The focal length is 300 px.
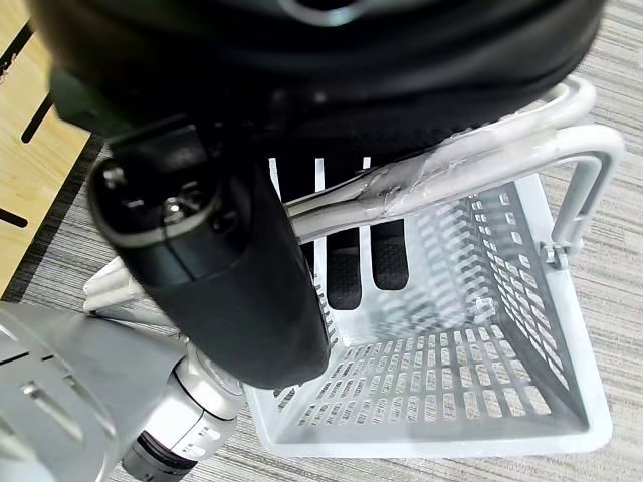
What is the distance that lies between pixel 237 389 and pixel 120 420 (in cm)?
10.9

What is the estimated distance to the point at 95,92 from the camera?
0.050 meters

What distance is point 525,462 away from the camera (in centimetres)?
55.9

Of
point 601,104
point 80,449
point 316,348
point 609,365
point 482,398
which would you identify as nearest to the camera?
point 316,348

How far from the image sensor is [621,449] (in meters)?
0.559

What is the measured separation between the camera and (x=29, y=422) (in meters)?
0.116

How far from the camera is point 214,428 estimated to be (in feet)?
0.815

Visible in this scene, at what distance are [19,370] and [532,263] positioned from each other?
0.283 metres

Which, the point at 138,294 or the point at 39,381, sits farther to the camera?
the point at 138,294

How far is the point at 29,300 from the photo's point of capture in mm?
646

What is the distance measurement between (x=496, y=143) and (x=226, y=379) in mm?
253

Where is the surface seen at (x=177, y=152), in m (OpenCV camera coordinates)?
(-0.025, -0.017, 0.053)

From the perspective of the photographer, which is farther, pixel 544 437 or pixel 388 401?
pixel 388 401

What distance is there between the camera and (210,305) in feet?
0.215

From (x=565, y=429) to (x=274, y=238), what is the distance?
0.264 meters

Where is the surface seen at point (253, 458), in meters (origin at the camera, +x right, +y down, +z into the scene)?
(-0.128, 0.397, 0.580)

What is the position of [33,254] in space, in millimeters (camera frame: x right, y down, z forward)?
(-619, 9, 653)

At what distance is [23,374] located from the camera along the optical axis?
0.413 ft

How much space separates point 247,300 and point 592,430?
10.10 inches

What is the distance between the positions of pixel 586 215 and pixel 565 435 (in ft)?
0.565

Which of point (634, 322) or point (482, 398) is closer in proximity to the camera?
point (482, 398)

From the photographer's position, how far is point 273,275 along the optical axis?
0.224ft

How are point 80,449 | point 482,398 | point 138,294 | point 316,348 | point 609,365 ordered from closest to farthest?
point 316,348
point 80,449
point 138,294
point 482,398
point 609,365
